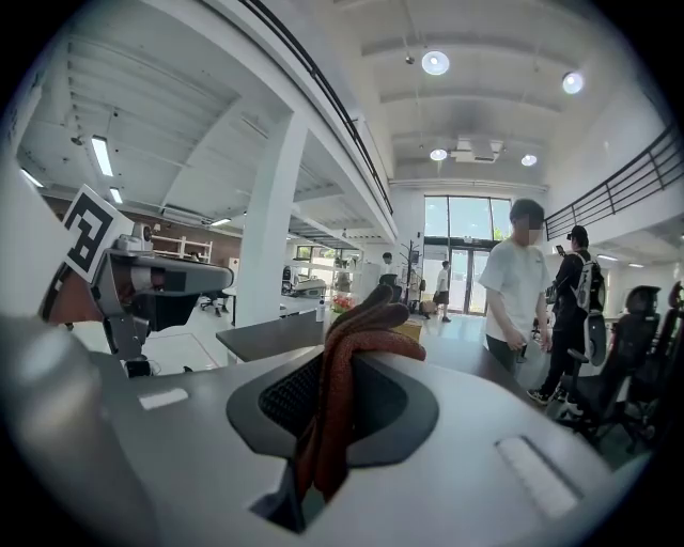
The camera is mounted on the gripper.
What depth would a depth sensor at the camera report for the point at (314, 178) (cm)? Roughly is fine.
261 centimeters.
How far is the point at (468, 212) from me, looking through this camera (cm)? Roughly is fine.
477 centimeters.
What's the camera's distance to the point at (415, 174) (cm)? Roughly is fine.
513 centimeters.
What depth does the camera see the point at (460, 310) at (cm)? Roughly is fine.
472 centimeters.
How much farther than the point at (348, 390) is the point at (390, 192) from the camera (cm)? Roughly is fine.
576 centimeters.
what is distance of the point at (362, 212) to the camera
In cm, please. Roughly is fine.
325 centimeters.
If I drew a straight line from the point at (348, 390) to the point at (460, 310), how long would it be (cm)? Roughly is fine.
637 centimeters.
